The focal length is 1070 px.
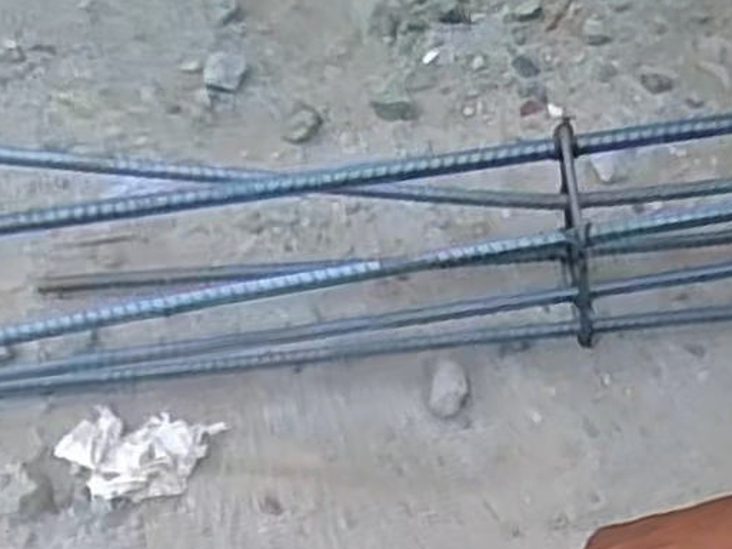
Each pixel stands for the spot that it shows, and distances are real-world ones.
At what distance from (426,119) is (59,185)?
222mm

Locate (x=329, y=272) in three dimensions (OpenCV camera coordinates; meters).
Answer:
(-0.018, -0.001, 0.649)

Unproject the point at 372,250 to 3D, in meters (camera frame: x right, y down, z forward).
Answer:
(0.007, -0.014, 0.650)

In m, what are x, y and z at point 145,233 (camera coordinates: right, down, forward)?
(-0.125, -0.024, 0.672)

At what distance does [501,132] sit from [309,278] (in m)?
0.153

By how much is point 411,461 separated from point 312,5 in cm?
33.4

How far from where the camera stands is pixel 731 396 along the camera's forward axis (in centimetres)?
57.2

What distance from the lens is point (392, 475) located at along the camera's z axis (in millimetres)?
585

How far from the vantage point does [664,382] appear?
581 millimetres

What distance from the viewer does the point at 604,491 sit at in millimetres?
558

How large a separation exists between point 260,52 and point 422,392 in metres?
0.270

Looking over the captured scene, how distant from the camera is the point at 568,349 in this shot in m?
0.598

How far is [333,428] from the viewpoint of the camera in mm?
603

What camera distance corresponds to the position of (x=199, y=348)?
63.6cm

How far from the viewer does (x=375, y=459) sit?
23.25 inches

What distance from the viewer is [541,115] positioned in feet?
2.223
